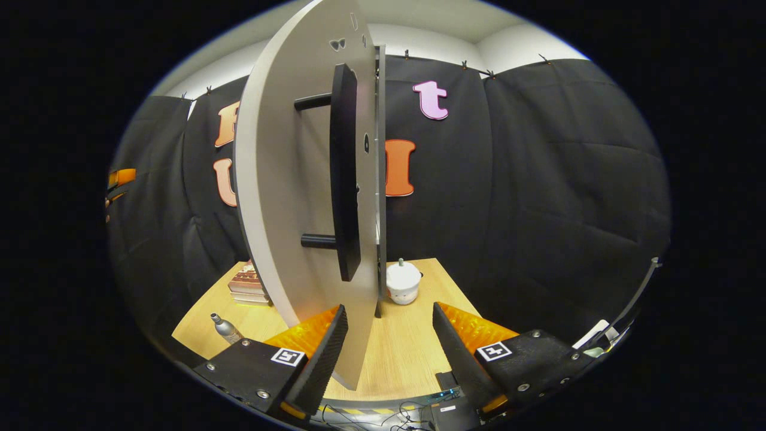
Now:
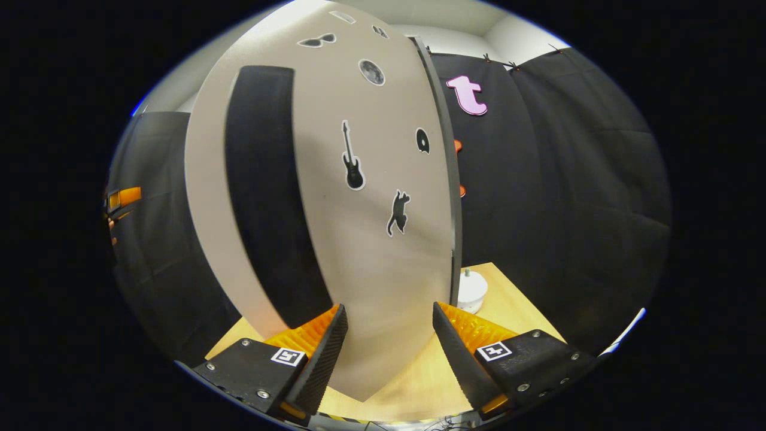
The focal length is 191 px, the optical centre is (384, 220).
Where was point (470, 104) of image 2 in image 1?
[431, 108]
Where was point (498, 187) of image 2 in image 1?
[445, 188]
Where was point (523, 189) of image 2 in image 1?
[471, 192]
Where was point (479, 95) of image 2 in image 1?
[443, 100]
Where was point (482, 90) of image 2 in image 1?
[448, 96]
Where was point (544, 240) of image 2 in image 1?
[490, 241]
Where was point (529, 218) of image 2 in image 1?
[476, 219]
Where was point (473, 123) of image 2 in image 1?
[430, 127]
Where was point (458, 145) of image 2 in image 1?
[412, 147]
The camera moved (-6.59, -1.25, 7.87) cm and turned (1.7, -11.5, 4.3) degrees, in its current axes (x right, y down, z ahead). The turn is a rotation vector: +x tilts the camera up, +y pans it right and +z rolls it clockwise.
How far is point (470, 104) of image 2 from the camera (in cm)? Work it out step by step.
In image 1: (431, 108)
Lens distortion: too large to triangulate
Depth by eye ≈ 76.6 cm
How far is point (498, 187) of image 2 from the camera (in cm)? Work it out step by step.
In image 1: (445, 188)
Lens distortion: too large to triangulate
Depth by eye ≈ 86.9 cm
